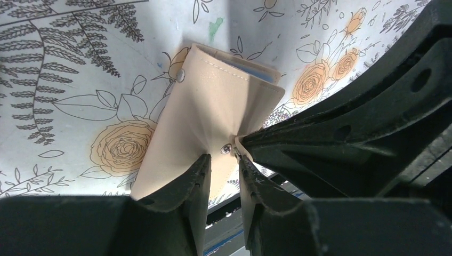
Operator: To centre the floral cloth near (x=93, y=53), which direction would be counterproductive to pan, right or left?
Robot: right
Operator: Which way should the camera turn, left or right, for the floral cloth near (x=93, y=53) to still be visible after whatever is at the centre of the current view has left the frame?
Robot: left
